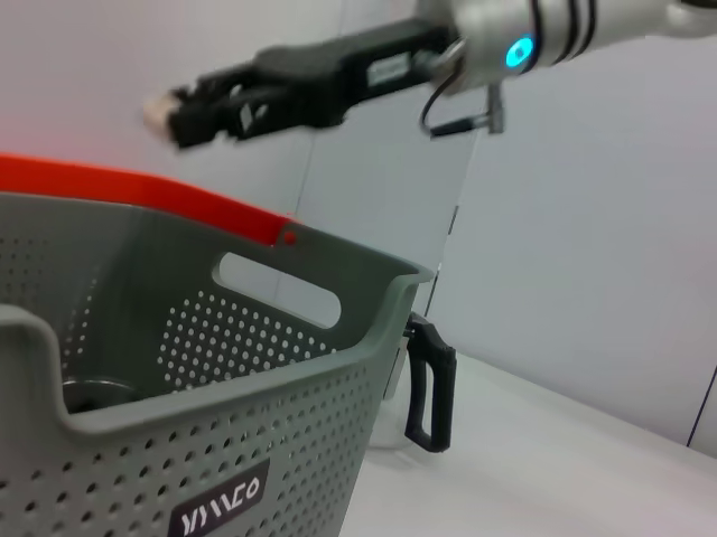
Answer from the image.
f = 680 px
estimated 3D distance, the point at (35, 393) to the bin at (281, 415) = 12.7 cm.
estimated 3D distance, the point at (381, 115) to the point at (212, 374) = 39.6 cm.
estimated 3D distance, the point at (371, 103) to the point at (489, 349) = 43.2 cm.
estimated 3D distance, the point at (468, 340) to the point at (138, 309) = 60.7 cm.
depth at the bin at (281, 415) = 29.5 cm.
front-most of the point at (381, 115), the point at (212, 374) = The point at (212, 374).
